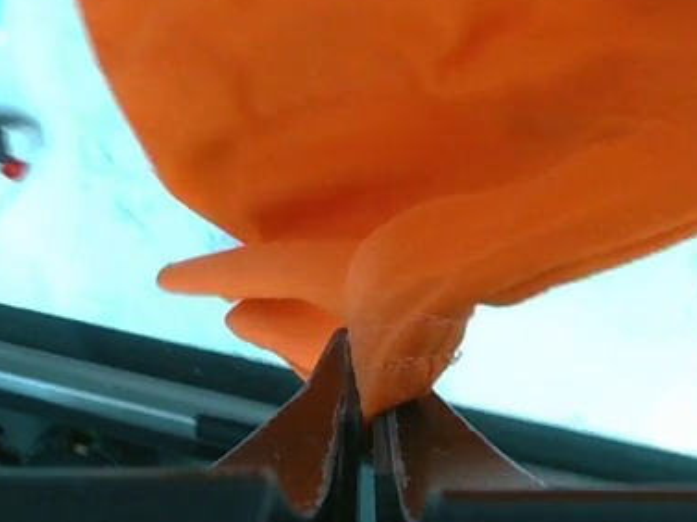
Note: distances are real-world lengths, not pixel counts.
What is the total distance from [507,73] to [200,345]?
164 millimetres

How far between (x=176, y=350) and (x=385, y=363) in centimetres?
20.0

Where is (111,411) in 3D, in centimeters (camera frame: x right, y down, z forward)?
(-10.5, 6.7, 32.5)

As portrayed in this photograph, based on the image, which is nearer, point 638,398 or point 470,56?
point 470,56

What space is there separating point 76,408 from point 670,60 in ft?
0.916

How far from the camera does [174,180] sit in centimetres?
24.0

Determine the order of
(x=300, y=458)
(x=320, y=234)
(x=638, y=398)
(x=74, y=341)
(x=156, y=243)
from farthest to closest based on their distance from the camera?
(x=74, y=341) > (x=156, y=243) > (x=638, y=398) > (x=320, y=234) > (x=300, y=458)

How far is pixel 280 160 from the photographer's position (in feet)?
0.733

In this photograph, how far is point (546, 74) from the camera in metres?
0.196

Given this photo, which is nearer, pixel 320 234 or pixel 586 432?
pixel 320 234

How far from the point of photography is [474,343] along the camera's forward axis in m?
0.255

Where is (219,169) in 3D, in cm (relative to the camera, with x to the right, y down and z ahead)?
(-4.1, -2.9, 23.1)

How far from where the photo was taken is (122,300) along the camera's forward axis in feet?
0.971

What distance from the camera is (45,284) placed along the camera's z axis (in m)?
0.305

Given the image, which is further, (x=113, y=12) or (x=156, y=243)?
(x=156, y=243)

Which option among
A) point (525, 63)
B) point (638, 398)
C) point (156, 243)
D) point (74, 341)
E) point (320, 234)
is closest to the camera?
point (525, 63)

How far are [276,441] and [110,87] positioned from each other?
0.600 ft

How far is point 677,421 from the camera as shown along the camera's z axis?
0.245m

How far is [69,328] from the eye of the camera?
0.315m

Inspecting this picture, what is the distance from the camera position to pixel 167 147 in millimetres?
234

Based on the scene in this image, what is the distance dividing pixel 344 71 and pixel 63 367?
197 mm

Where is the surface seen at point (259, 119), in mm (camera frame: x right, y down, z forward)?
(-27, -44, 224)

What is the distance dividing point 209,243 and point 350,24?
101 millimetres
